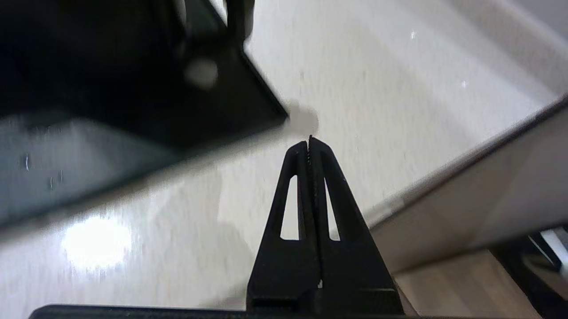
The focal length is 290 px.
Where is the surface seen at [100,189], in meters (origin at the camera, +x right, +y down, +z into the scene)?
(-0.135, 0.021, 0.207)

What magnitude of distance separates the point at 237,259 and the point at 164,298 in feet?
0.170

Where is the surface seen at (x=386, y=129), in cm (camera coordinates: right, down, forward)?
(10.5, -3.3, 30.0)

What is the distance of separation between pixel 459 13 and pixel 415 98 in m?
0.230

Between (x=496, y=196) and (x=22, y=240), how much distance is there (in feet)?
2.261

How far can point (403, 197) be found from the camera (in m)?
0.266

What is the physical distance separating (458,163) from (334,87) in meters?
0.154

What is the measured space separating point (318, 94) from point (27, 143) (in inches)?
9.95

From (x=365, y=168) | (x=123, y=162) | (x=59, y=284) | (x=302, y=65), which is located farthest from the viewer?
(x=302, y=65)

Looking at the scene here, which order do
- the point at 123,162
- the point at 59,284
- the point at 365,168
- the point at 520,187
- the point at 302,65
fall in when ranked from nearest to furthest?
1. the point at 59,284
2. the point at 123,162
3. the point at 365,168
4. the point at 302,65
5. the point at 520,187

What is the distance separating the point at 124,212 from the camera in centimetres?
20.5

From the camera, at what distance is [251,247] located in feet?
0.699

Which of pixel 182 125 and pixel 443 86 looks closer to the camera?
pixel 182 125

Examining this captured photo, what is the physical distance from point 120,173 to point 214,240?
0.289ft

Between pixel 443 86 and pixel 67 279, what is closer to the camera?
pixel 67 279

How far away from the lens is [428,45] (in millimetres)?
390

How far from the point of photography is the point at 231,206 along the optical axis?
0.224m

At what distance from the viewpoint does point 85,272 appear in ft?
0.591

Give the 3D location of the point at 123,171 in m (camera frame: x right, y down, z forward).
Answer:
(-0.123, 0.008, 0.216)

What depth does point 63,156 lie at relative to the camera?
0.212m

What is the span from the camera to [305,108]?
0.959 ft

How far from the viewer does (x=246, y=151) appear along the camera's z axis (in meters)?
0.250

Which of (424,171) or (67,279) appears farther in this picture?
(424,171)
